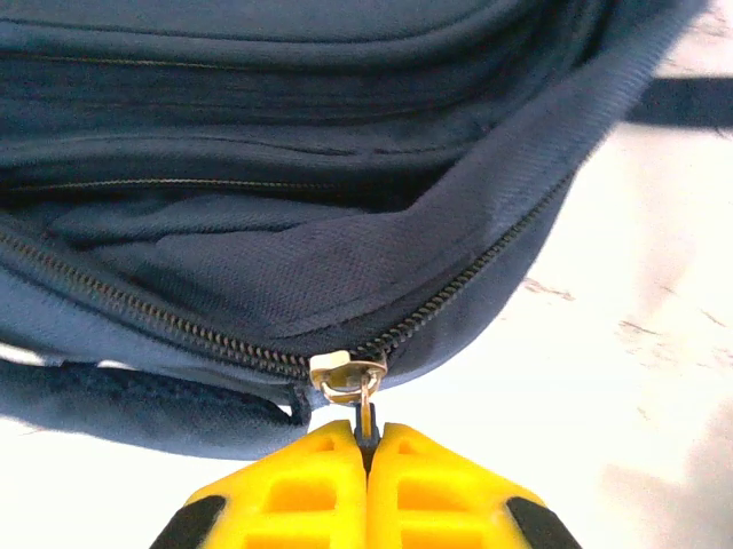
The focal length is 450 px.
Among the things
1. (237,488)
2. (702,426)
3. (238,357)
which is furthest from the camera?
(702,426)

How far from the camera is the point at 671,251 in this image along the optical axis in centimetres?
17.6

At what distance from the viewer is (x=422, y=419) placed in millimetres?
175

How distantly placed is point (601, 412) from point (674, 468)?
0.030 meters

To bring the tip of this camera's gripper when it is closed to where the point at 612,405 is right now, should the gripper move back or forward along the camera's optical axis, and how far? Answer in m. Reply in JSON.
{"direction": "forward", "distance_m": 0.075}

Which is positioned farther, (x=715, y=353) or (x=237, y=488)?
(x=715, y=353)

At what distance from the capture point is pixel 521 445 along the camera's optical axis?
16.9 centimetres

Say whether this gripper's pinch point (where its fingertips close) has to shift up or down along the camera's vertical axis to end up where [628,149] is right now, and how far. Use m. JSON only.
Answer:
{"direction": "up", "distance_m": 0.090}

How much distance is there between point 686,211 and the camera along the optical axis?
178 millimetres

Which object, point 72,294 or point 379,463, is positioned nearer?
point 379,463

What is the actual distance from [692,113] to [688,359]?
101 mm

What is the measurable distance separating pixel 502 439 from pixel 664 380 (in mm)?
65

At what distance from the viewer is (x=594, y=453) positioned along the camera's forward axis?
0.544 ft

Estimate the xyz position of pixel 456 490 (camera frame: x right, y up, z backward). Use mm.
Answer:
(14, -33, -70)

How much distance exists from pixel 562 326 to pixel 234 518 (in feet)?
0.494

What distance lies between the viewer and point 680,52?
0.622 feet

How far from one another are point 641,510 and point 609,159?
135mm

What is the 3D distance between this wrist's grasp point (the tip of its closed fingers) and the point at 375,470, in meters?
0.022

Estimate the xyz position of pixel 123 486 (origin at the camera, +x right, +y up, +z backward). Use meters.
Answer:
(-0.100, -0.086, -0.184)

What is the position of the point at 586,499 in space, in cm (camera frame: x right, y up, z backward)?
(8.1, -8.1, -16.3)

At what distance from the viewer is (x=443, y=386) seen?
176 mm

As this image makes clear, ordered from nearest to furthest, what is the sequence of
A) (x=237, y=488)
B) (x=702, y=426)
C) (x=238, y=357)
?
(x=237, y=488)
(x=238, y=357)
(x=702, y=426)

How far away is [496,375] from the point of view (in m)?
0.175

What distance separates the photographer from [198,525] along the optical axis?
0.187 feet

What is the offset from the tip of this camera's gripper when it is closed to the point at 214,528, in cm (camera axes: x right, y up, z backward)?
(-2.0, 0.4, 3.6)

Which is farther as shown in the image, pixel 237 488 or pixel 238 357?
pixel 238 357

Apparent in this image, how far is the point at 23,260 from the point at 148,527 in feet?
0.427
